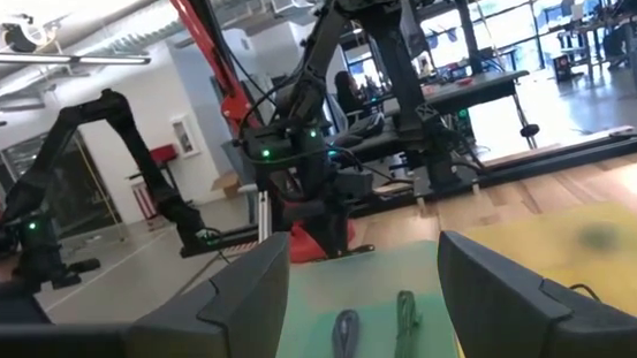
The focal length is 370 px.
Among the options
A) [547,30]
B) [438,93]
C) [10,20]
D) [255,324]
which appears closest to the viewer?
[255,324]

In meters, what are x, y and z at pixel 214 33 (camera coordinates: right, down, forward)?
(-0.184, -0.258, 0.670)

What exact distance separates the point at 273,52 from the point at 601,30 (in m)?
3.937

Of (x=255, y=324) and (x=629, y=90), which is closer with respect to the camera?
(x=255, y=324)

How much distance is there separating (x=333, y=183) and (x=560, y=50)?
495.1 centimetres

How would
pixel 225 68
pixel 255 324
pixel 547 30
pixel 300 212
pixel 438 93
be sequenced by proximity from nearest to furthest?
1. pixel 255 324
2. pixel 300 212
3. pixel 225 68
4. pixel 438 93
5. pixel 547 30

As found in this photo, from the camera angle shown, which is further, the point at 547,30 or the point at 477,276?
the point at 547,30

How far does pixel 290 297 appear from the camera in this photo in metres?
0.547

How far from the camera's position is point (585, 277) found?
37.3cm

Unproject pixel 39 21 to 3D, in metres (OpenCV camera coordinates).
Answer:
(-2.922, -1.657, 3.999)

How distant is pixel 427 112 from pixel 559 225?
362 millimetres

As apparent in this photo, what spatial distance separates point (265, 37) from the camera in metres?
5.030

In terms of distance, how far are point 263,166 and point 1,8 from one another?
4.598 meters

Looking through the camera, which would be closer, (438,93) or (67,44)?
(438,93)

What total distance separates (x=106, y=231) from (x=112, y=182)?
675 mm

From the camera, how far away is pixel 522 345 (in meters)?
0.066

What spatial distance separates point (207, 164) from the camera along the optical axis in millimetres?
5094

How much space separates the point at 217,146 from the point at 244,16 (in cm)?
174.4

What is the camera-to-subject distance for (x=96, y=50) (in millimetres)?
4477

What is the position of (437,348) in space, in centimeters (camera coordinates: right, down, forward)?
(11.4, 16.2, 35.0)

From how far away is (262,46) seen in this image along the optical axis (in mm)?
5055

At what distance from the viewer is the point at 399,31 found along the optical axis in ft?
2.148

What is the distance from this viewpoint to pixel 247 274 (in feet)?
0.252
